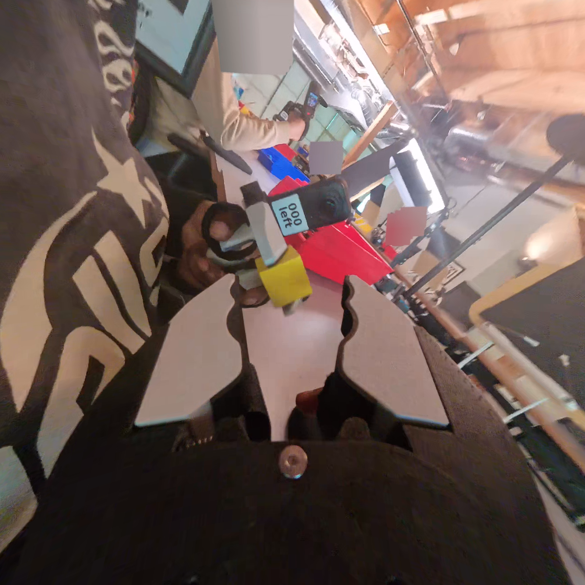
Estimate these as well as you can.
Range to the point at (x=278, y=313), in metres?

Approximately 0.314 metres.

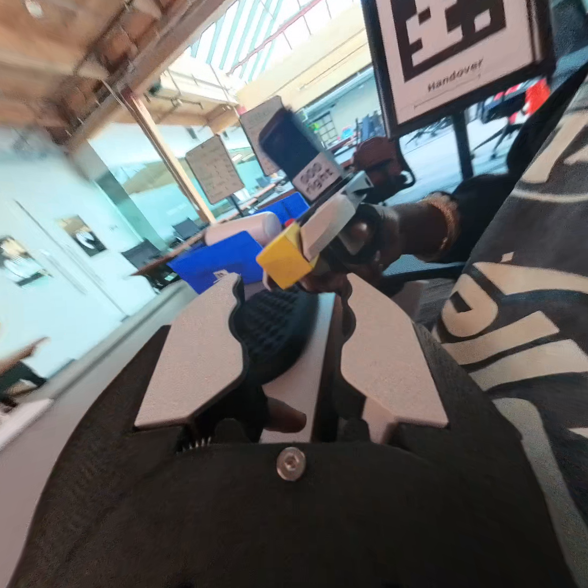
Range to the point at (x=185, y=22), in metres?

Approximately 3.273 metres.

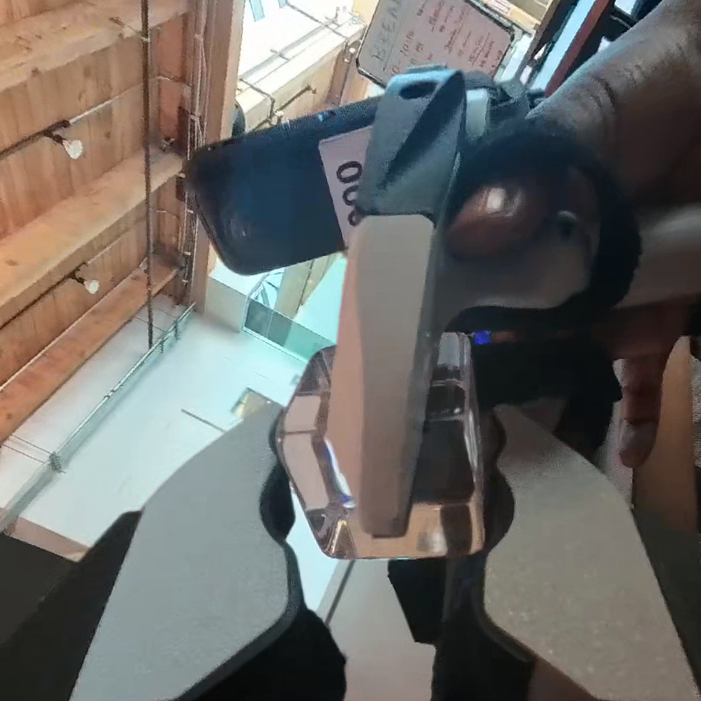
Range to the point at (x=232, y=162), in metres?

Approximately 0.192 metres.

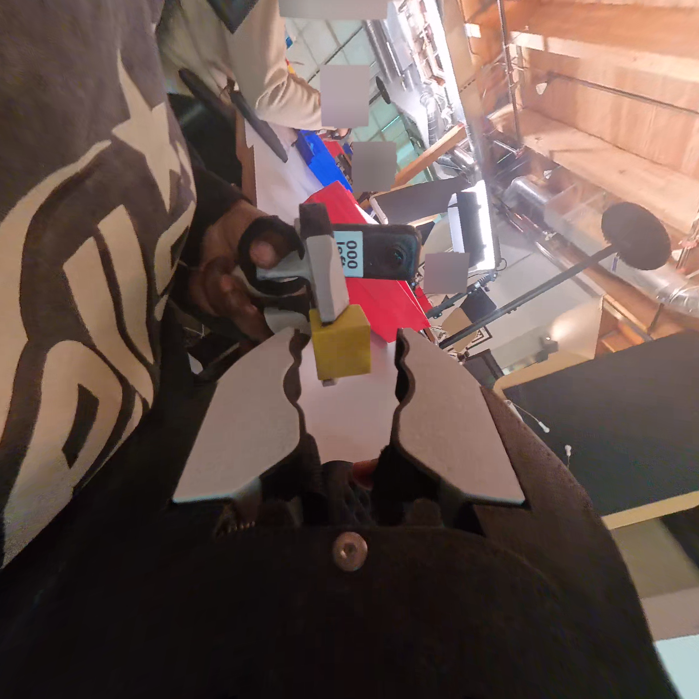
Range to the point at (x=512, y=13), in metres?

Approximately 3.408 metres.

